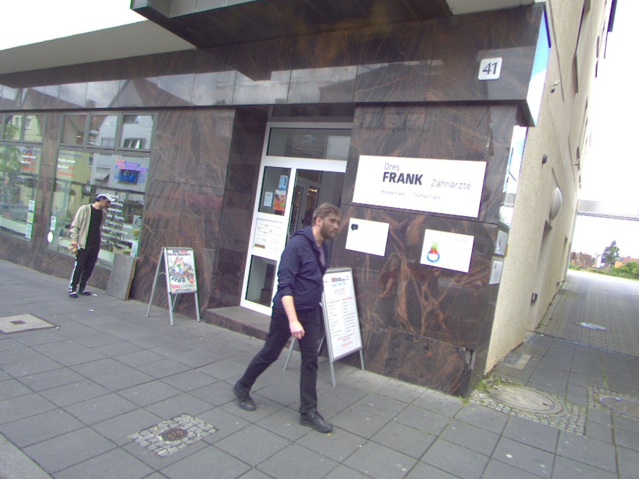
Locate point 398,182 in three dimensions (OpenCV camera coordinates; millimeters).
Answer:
(865, -588, 4350)

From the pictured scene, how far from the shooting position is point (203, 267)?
20.0 ft

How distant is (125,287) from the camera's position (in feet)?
22.8

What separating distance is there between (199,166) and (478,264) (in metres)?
4.29

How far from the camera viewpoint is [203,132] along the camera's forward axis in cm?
623

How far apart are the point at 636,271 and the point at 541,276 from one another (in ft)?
174

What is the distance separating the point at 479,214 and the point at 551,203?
458cm

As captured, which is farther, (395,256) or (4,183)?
(4,183)

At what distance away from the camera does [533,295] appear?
7096 mm

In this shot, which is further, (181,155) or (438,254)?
(181,155)

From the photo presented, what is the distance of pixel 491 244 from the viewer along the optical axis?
12.4 ft

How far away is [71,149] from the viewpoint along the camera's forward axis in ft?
27.9

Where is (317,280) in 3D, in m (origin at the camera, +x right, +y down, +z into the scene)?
(-0.01, 0.31, 3.13)

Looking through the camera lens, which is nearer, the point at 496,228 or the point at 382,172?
the point at 496,228

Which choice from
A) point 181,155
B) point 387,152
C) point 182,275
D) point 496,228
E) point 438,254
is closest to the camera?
point 496,228

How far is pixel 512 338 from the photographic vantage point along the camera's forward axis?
5802 millimetres

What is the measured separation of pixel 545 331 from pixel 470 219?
6.47m

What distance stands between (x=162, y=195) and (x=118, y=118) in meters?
1.99

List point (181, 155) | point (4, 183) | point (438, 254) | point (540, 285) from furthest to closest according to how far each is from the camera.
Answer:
point (4, 183) → point (540, 285) → point (181, 155) → point (438, 254)

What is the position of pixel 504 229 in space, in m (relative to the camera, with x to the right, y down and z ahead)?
(1.89, -0.10, 4.02)

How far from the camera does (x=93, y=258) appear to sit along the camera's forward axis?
7.09 m

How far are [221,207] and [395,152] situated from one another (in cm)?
274

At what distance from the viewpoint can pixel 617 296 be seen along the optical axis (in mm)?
14665
